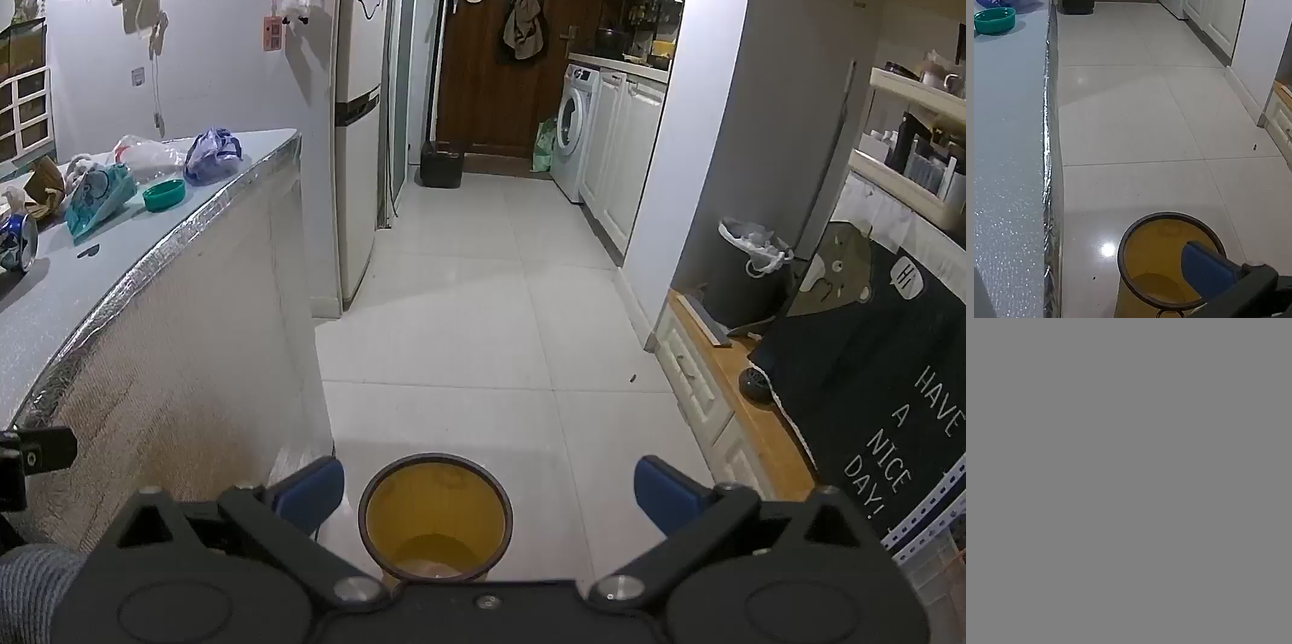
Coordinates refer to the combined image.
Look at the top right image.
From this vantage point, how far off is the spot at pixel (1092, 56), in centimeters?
That's 196.5 cm.
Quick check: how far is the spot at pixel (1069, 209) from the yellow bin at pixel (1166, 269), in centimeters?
About 38.9 cm, straight-line.
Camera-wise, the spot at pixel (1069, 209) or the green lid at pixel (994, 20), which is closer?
The nearer one is the green lid at pixel (994, 20).
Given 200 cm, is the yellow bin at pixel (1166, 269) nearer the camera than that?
Yes
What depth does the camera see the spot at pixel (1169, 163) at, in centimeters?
Roughly 134.4 cm from the viewpoint.
